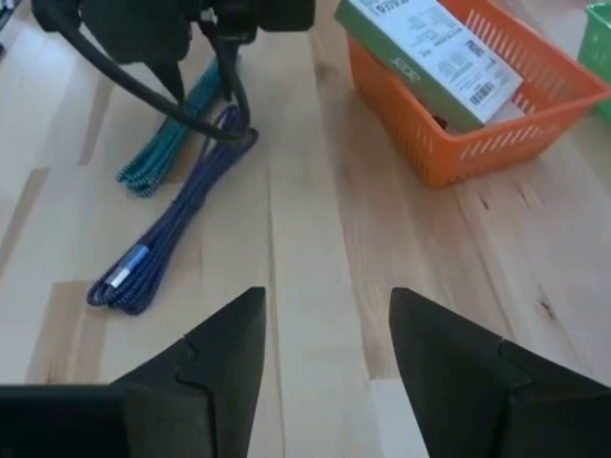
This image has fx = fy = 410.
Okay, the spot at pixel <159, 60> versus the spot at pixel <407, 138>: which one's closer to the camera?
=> The spot at pixel <159, 60>
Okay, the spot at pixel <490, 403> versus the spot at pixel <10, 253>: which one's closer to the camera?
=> The spot at pixel <490, 403>
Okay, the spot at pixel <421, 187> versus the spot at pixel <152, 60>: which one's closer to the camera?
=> The spot at pixel <152, 60>
